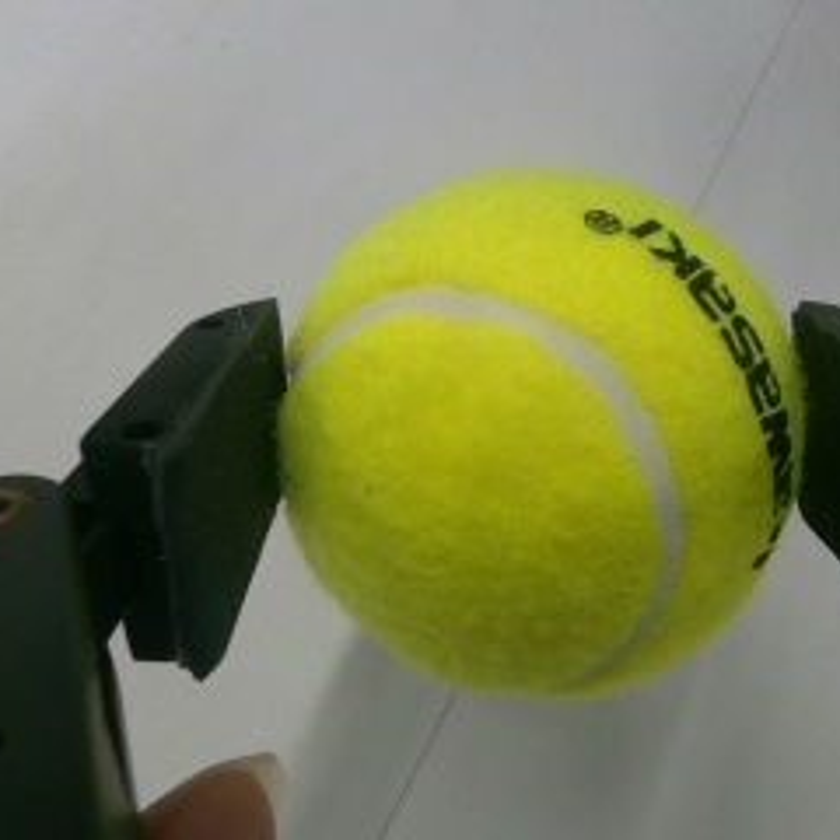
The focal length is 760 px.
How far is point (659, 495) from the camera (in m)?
0.084
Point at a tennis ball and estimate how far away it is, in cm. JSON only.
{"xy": [540, 411], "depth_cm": 8.2}
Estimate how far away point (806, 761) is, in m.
0.160
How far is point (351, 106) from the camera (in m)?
0.209
